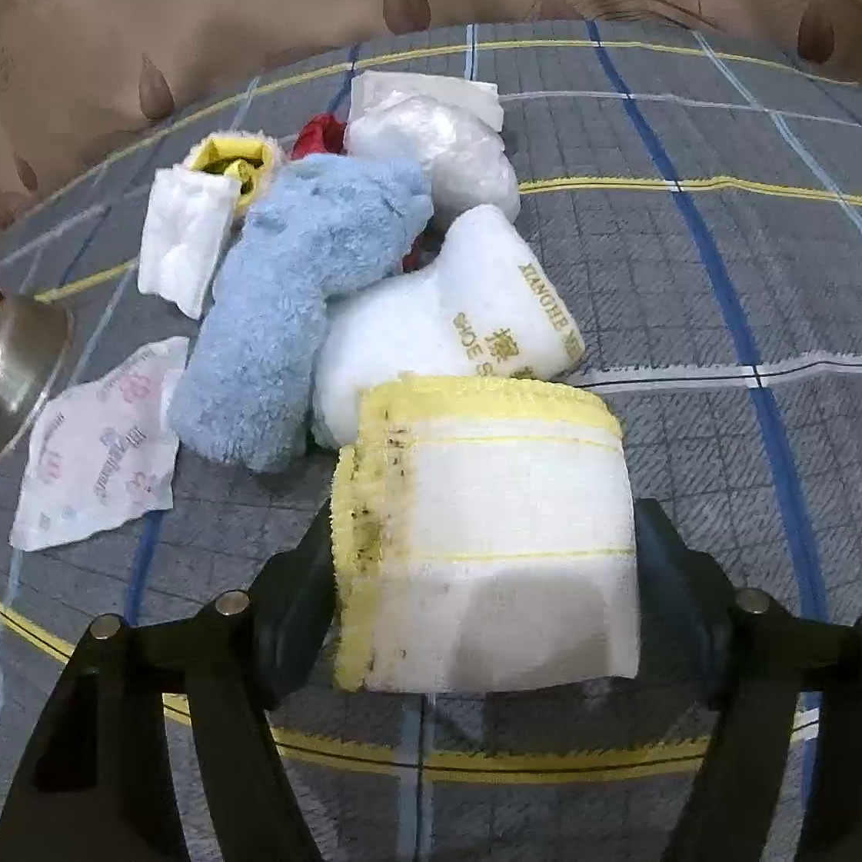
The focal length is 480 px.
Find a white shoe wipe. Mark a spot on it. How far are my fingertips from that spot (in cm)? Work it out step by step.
Where the fingertips would meet: pixel (496, 514), depth ≈ 12.9 cm
White shoe wipe: pixel (447, 324), depth ≈ 13.1 cm
Forward = object depth - fingertip depth = 13.1 - 12.9 = 0.2 cm
Right of the fingertips ≈ -1.3 cm
Down from the fingertips ≈ -5.3 cm
Straight-line distance = √(forward² + right² + down²) = √(0.2² + (-1.3)² + (-5.3)²) = 5.5 cm
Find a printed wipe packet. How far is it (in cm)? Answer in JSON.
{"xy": [101, 447], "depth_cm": 13.6}
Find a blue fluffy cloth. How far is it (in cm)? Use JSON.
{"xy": [297, 309], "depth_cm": 11.8}
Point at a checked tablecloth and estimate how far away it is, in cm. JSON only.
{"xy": [840, 294], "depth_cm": 15.5}
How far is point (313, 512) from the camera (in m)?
0.13
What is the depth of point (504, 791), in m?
0.08
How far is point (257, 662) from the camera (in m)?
0.06
